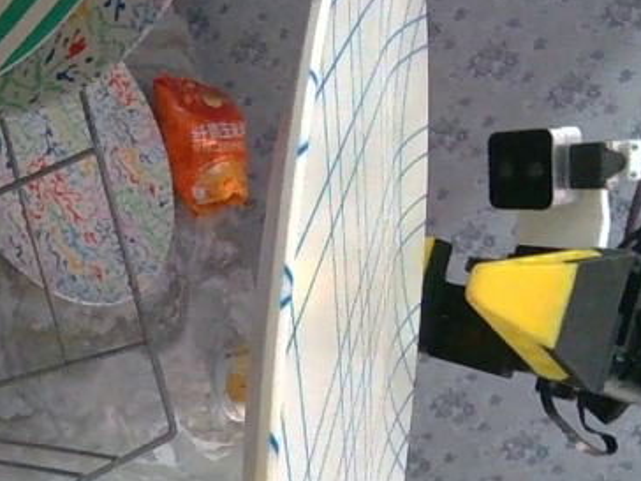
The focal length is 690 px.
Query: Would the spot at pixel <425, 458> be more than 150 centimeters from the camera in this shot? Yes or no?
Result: No
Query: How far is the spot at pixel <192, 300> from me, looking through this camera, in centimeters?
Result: 65.1
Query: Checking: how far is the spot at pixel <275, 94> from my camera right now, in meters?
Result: 0.839
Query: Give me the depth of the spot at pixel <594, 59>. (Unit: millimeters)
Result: 716
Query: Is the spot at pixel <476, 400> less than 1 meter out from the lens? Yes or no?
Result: Yes
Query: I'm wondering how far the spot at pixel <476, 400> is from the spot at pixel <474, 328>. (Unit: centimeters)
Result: 42.4
